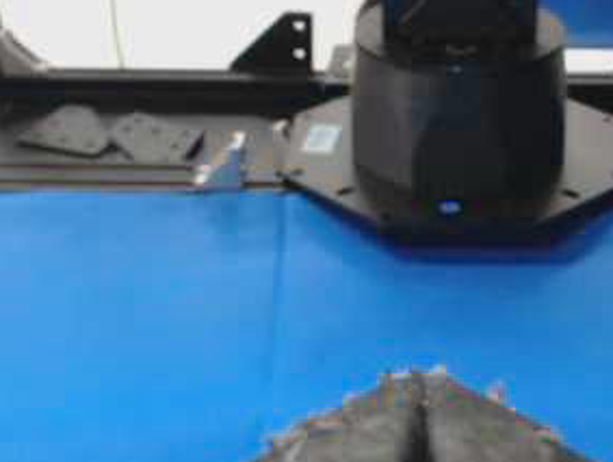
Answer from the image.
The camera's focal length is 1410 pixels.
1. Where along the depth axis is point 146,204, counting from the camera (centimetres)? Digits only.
81.9
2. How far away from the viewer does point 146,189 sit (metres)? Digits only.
0.837
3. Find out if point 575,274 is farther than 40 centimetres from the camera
yes
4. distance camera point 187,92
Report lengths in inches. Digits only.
36.9
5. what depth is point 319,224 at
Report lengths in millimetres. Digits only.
792
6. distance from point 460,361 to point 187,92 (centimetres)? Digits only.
34.5
